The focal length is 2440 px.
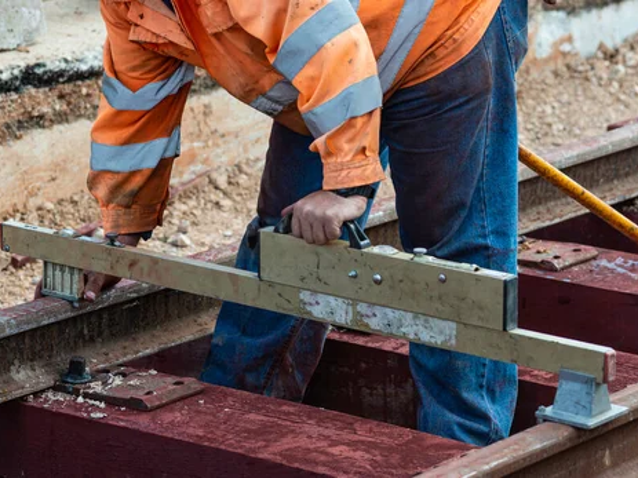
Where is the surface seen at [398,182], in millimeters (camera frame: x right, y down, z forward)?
(197, -139, 6004)

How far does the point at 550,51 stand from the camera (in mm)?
13673

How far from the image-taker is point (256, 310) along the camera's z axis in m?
6.53

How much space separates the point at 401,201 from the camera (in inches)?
238

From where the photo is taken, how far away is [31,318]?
239 inches

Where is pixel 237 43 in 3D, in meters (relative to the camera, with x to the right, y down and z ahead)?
(-0.18, -0.43, 5.38)

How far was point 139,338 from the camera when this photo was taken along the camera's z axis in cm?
661

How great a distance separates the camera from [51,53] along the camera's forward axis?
33.0ft

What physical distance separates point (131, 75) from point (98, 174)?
0.36 metres

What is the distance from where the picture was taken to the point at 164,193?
20.5 feet

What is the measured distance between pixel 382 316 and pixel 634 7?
9.35 meters

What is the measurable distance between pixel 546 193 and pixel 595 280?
148 centimetres

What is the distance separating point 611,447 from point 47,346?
165 centimetres

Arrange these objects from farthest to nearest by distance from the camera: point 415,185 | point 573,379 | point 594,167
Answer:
point 594,167, point 415,185, point 573,379

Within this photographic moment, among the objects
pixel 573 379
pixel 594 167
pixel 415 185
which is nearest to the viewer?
pixel 573 379

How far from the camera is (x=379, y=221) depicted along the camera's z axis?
7764 millimetres

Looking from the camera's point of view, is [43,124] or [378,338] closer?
[378,338]

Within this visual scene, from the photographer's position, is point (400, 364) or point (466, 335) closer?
point (466, 335)

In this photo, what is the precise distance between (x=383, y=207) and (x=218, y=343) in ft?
4.71

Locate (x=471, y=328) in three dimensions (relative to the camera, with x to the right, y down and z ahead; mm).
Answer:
(322, 188, 5126)

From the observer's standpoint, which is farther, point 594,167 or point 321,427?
point 594,167

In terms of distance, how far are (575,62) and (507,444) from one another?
9.19 metres

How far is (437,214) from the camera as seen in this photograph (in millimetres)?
5967
